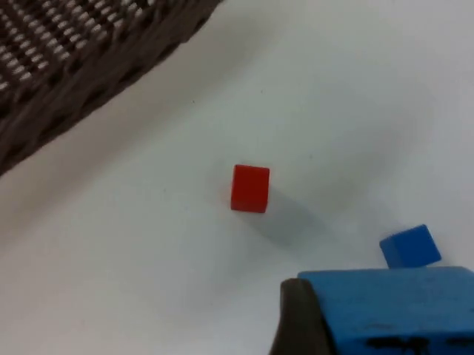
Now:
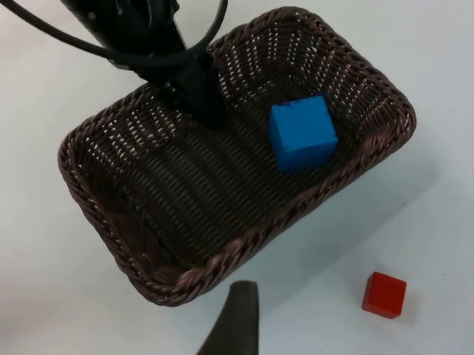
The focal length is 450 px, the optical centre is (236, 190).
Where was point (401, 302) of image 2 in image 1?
[267, 190]
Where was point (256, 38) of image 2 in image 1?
out of view
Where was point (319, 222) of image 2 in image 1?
[175, 129]
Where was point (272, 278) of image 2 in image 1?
[129, 198]
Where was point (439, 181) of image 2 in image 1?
[297, 63]
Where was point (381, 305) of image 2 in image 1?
[245, 197]
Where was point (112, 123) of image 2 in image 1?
out of view
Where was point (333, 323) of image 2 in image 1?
[203, 231]
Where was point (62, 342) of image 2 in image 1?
out of view
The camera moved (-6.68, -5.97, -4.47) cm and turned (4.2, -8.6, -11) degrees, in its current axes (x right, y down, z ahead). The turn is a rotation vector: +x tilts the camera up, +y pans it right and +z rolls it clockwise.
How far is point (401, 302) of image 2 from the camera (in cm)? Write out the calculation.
Same point in image 1: (267, 190)
Lens distortion: small
Without the rotation = (267, 190) rotated by (-4.2, 8.6, 11) degrees = (332, 236)
Shift in x = 332 - 401 = -69 px
Pixels from centre = 332 - 236 = 96 px
Depth = (focal length × move right - pixels from centre × move ahead) / shift = (450 × (-6.68) - 96 × (-4.47)) / (-69) = (-3006 - (-429.12)) / (-69) = -2576.88 / (-69) = 37.3 cm
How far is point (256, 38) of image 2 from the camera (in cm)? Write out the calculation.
Same point in image 1: out of view, so can't triangulate
Depth ≈ 46.1 cm
